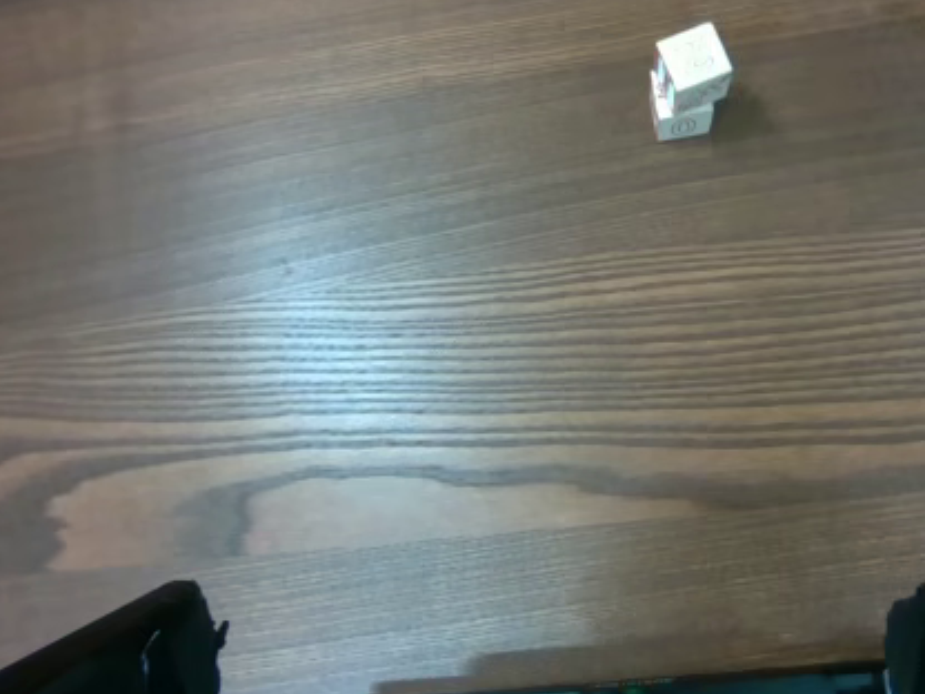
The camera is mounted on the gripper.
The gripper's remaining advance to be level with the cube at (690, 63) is 32 cm.
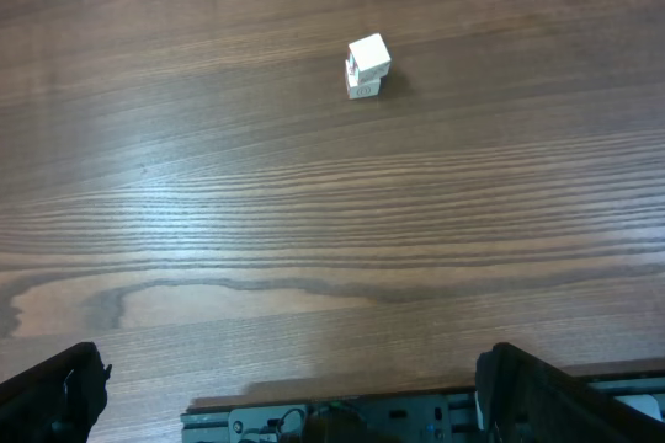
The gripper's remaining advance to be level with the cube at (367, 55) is 32 cm.
